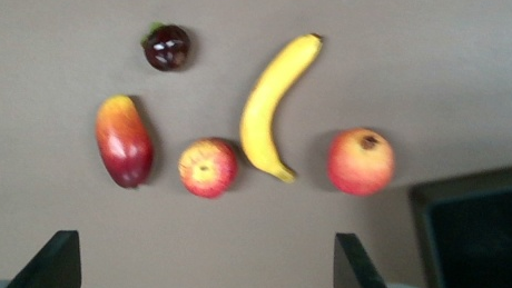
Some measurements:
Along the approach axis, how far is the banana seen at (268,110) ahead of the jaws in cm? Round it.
37
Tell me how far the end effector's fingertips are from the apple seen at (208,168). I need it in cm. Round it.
36
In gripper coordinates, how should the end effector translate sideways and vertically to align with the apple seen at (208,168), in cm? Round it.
2 left, then 6 down
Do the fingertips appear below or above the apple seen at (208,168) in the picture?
below
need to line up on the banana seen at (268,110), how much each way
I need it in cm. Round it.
5 right, then 1 up
